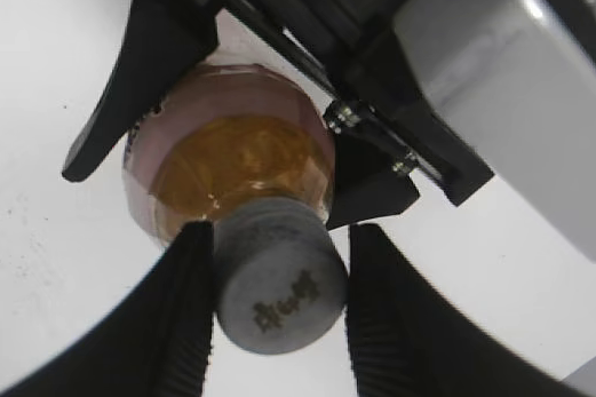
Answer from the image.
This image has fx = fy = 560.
* **the grey-white cap at (278, 293) real width (centimetres):** 2.5
* **the grey-white cap at (278, 293) z distance from camera (centimetres):** 10.6
